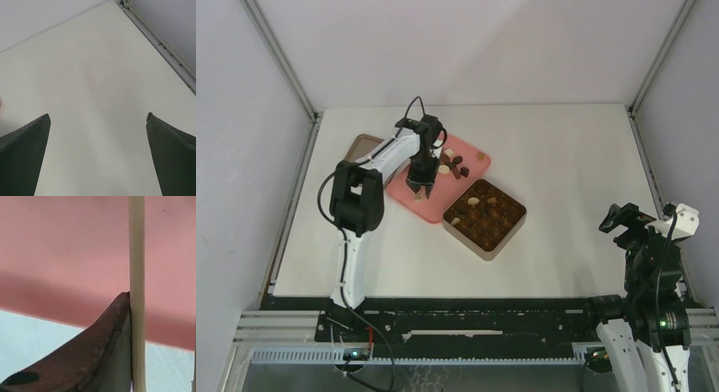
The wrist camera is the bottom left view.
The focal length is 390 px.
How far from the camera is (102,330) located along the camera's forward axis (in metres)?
0.106

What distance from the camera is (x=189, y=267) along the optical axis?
0.172 meters

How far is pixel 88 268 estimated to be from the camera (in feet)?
0.596

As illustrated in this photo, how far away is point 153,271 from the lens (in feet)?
0.581

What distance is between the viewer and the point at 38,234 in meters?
0.169

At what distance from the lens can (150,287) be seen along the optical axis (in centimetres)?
18.6

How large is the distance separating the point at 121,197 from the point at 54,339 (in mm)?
115

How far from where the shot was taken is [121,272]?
0.594 ft

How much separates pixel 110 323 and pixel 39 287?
0.090m

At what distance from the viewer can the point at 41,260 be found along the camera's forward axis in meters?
0.181

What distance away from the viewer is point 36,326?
0.753 feet

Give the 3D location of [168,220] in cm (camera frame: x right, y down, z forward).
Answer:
(2.8, -2.9, 15.1)

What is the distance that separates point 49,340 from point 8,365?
0.048 m

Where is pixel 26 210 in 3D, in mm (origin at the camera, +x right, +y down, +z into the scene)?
(-27, -33, 158)

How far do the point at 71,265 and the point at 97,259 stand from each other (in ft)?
0.043

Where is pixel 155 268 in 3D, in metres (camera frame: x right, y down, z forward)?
(0.026, -0.011, 0.176)

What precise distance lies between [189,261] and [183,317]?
4.3cm

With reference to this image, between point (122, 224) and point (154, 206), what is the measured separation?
0.016 metres
